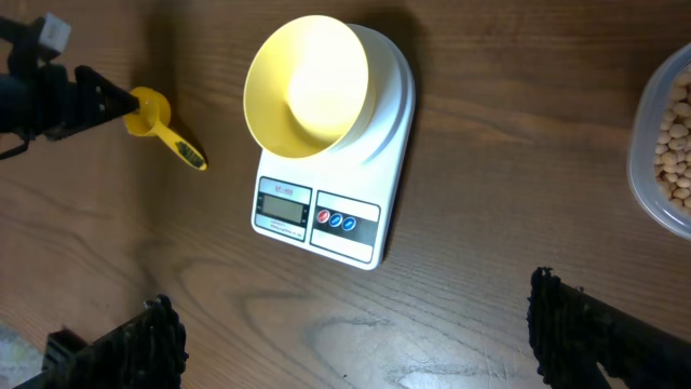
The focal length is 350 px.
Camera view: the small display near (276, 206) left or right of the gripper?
Easy: left.

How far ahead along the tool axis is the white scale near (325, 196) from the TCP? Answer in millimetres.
About 234 millimetres.

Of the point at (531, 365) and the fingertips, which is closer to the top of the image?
The fingertips are nearer the top of the image than the point at (531, 365).

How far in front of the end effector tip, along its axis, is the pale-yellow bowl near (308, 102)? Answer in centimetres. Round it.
26 centimetres in the pointing direction.

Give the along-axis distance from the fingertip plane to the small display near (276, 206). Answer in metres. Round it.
About 0.25 metres along the axis.

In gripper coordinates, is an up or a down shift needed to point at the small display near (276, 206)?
You'd move down.

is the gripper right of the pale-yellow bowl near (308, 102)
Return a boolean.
true

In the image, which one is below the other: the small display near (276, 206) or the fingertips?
In the image, the fingertips are below the small display near (276, 206).

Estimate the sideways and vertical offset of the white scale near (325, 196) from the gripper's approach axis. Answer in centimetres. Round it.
It's 2 centimetres left and 7 centimetres down.

